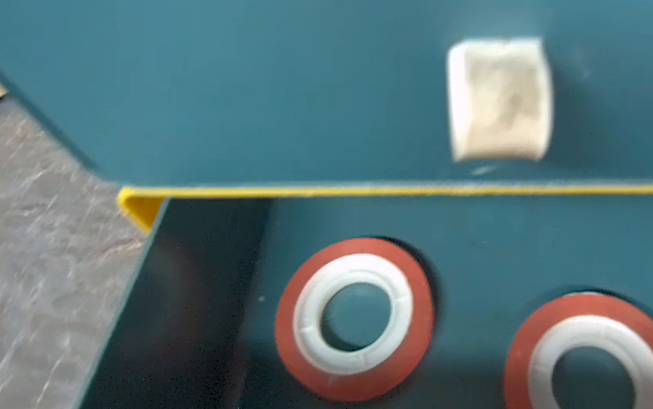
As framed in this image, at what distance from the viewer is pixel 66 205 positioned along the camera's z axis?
0.856 feet

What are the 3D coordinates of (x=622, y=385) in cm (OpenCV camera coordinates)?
(9.1, 5.3, 14.6)

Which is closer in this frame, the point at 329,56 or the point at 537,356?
the point at 329,56

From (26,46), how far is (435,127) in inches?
2.84

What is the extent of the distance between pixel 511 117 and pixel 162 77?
0.217 ft

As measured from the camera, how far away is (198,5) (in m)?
0.092

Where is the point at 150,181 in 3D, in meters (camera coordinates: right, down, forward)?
(-0.038, -0.005, 0.136)

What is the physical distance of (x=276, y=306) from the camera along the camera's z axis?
0.642ft

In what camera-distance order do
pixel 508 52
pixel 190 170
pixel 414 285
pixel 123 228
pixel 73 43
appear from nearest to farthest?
pixel 508 52
pixel 73 43
pixel 190 170
pixel 414 285
pixel 123 228

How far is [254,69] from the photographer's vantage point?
0.100 m

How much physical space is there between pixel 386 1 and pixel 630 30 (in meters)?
0.039

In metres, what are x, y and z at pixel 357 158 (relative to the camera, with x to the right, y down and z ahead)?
(0.008, -0.009, 0.114)

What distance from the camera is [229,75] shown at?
0.339 feet

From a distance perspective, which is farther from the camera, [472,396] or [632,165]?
[472,396]

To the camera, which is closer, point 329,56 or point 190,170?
point 329,56

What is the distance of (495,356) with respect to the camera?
0.163 meters

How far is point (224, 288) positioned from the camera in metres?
0.185

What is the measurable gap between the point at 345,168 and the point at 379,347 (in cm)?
7.4

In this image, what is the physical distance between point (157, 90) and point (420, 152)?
0.167ft

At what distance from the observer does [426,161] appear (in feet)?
0.363

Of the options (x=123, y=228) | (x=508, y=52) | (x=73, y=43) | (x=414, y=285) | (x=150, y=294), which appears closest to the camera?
(x=508, y=52)

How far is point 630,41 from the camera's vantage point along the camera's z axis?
0.078m
